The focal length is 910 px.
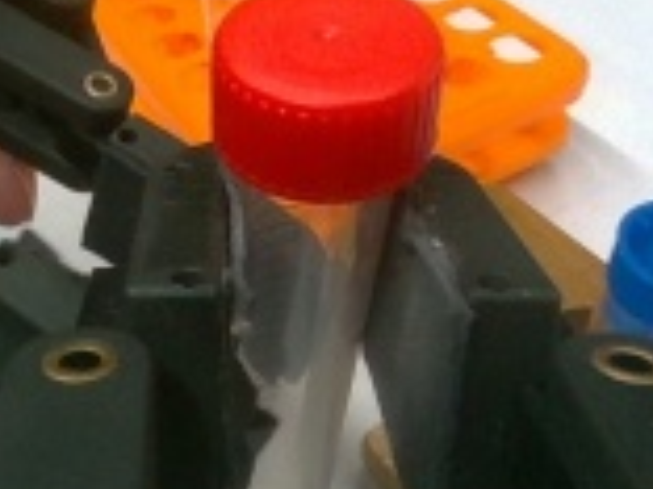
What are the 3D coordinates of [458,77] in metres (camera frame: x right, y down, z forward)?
(0.042, -0.055, 0.301)

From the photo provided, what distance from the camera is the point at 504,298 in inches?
2.81

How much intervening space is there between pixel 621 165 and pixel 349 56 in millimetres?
281

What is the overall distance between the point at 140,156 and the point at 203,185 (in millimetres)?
50

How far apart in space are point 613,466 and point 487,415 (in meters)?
0.016

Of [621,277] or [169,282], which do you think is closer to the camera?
[169,282]

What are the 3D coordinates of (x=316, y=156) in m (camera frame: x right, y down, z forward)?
(-0.001, -0.007, 0.067)

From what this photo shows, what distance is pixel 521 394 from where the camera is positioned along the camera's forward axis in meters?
0.076

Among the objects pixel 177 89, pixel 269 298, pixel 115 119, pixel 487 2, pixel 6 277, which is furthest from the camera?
pixel 487 2

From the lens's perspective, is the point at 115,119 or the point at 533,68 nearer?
the point at 115,119

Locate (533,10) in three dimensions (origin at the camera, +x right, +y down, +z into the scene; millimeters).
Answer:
(88, -102, 399)

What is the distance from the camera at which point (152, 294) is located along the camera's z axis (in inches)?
2.74

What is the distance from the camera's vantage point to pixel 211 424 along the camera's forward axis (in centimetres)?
7.5

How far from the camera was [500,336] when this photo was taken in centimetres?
7.3

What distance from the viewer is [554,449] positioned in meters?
0.072

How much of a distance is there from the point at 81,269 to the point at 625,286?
0.206 m

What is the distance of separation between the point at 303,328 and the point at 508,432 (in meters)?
0.019

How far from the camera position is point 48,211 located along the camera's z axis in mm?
320

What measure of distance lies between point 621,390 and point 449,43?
24.9cm

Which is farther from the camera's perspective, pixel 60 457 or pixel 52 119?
pixel 52 119

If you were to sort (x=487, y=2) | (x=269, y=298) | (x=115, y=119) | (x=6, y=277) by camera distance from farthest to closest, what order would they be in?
(x=487, y=2)
(x=115, y=119)
(x=6, y=277)
(x=269, y=298)

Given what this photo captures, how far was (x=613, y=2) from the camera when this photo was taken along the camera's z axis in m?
0.402

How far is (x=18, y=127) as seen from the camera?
0.437ft
